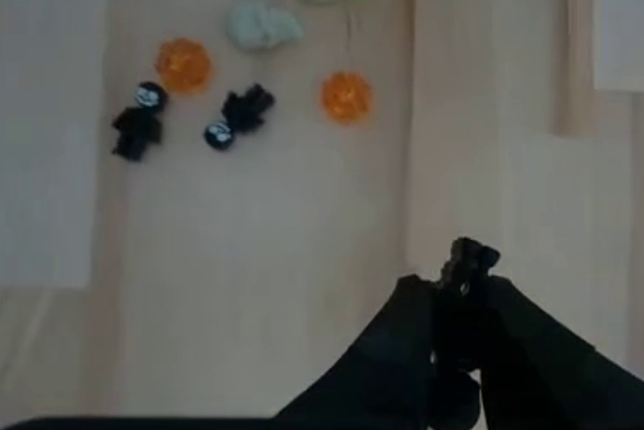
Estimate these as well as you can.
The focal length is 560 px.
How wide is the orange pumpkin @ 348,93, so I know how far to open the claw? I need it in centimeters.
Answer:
2.2
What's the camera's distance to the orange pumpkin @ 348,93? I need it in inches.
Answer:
9.9
